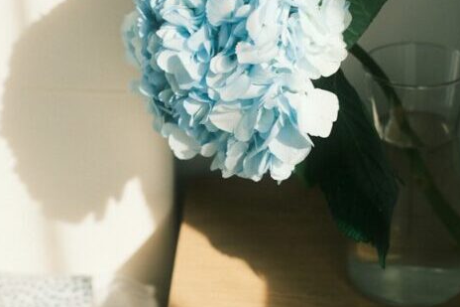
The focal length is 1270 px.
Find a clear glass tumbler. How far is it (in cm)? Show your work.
Location: (423, 176)
Edges: (417, 305), (421, 43)
Span in the image = √((421 - 417)² + (305 - 43)²) = 262 px
True span ≈ 17.5 cm
Depth = focal length × true span / span in the image = 1270 × 17.5 / 262 = 84.8 cm
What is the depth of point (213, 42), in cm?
72.7
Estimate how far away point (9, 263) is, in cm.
97.3
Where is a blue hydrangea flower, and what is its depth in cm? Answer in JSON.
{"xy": [236, 41], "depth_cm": 72.0}
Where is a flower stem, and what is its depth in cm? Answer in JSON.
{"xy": [416, 157], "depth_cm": 83.1}
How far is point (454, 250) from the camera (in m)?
0.860
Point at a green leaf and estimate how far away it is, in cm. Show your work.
Location: (353, 171)
Edges: (331, 76), (381, 264)
Span in the image = √((381 - 331)² + (264 - 76)²) = 195 px
True span ≈ 12.1 cm
Depth = focal length × true span / span in the image = 1270 × 12.1 / 195 = 78.8 cm
